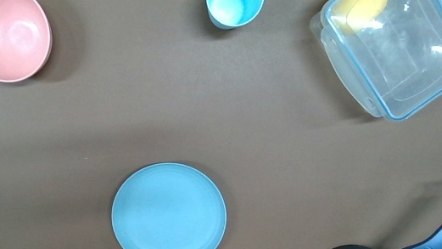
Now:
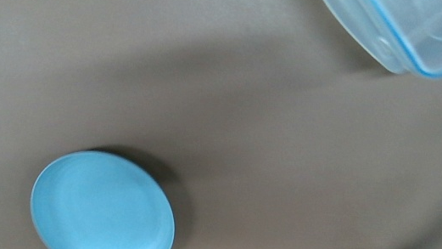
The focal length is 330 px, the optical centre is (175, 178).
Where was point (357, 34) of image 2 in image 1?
[355, 94]
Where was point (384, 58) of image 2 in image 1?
[370, 108]
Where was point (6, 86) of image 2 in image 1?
[107, 111]
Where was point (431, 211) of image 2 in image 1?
[394, 212]
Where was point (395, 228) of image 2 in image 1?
[373, 225]
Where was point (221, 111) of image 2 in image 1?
[263, 139]
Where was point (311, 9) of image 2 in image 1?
[323, 80]
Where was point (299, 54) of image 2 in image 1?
[315, 105]
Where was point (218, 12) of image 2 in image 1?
[268, 76]
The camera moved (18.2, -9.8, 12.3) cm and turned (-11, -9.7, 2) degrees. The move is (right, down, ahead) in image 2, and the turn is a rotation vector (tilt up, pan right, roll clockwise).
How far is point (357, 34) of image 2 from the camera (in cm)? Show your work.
In image 1: (355, 94)
Lens distortion: small
Without the rotation = (355, 94) rotated by (11, 9.7, -2) degrees = (450, -3)
Shift in x = 450 − 357 = 93 px
Pixels from centre = 450 − 175 = 275 px
Depth = (focal length × move right − pixels from centre × move ahead) / shift = (330 × 18.2 − 275 × 12.3) / 93 = (6006 − 3382.5) / 93 = 2623.5 / 93 = 28.2 cm
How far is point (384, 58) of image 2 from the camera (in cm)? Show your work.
In image 1: (370, 108)
Lens distortion: small
Without the rotation = (370, 108) rotated by (11, 9.7, -2) degrees = (469, 14)
Shift in x = 469 − 384 = 85 px
Pixels from centre = 469 − 175 = 294 px
Depth = (focal length × move right − pixels from centre × move ahead) / shift = (330 × 18.2 − 294 × 12.3) / 85 = (6006 − 3616.2) / 85 = 2389.8 / 85 = 28.1 cm
